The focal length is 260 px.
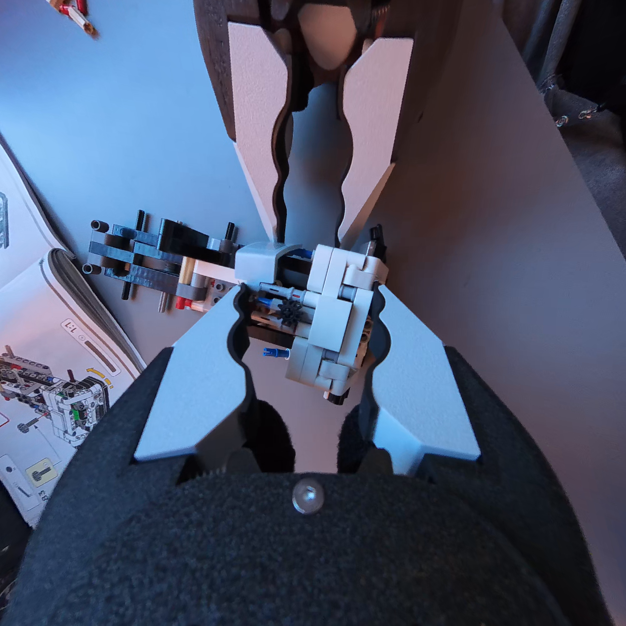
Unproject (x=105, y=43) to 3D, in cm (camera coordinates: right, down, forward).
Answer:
(-15.6, -20.3, 19.8)

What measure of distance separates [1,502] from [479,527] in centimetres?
38.1

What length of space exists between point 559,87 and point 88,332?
1.642 feet

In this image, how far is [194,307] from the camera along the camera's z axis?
0.538 ft

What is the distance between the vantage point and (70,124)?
0.21 metres

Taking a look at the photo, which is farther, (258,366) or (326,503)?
(258,366)

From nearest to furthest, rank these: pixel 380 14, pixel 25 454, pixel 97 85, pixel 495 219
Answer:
1. pixel 380 14
2. pixel 495 219
3. pixel 97 85
4. pixel 25 454

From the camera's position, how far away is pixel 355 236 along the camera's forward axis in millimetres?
157

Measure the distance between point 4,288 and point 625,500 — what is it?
0.48 m

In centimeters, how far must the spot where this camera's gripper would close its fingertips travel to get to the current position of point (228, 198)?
10.5

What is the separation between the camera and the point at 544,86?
0.28m

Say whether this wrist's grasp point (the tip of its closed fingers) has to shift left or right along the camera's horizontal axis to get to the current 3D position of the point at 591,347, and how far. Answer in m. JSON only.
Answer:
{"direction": "right", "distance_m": 0.184}

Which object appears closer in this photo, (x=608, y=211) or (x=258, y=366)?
(x=258, y=366)

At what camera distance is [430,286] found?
0.601 ft

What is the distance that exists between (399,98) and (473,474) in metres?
0.13

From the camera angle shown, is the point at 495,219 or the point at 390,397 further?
the point at 495,219

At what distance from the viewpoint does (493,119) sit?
0.17 meters

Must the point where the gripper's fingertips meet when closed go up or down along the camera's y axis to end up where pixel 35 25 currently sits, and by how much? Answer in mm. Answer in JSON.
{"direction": "up", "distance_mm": 208}

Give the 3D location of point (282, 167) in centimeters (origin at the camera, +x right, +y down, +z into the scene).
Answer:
(-1.6, -7.6, 13.8)

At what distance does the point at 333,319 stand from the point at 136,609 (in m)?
0.10

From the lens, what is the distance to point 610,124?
0.860 ft

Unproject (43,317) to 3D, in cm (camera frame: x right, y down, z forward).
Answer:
(-20.2, 0.3, 19.7)

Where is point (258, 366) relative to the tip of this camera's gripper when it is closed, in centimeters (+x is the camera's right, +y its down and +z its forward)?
(-4.3, 5.6, 5.1)

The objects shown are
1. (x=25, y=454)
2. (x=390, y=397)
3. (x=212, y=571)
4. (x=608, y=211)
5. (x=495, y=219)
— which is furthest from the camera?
(x=608, y=211)

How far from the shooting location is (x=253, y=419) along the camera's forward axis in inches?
3.02

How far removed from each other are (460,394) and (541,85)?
0.40 meters

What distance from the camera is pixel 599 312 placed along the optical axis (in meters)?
0.17
